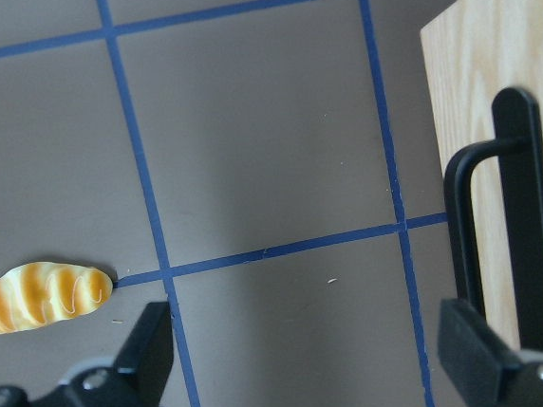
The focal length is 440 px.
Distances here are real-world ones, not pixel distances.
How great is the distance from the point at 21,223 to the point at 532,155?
42.2 centimetres

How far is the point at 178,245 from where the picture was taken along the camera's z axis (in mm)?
431

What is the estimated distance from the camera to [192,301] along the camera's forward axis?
0.438 m

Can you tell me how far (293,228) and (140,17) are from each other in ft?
0.798

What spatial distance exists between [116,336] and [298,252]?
198 millimetres

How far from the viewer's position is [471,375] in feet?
0.395

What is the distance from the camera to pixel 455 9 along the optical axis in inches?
11.60

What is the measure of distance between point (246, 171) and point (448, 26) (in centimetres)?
21.1

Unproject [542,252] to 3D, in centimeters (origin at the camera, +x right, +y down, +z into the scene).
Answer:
(14.0, 2.6, 22.9)

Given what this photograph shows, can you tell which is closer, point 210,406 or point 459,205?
point 459,205

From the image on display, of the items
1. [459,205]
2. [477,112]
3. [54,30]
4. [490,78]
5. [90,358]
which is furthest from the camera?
[90,358]

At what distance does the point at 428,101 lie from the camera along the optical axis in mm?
428

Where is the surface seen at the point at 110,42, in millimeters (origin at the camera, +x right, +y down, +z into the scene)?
(-149, -149, 410)

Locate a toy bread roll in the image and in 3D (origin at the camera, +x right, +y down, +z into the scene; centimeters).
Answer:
(37, 296), at (-20.9, 8.3, 39.7)

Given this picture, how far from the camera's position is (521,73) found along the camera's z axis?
0.232m

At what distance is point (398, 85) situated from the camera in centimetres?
42.4

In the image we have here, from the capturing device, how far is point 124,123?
418 mm
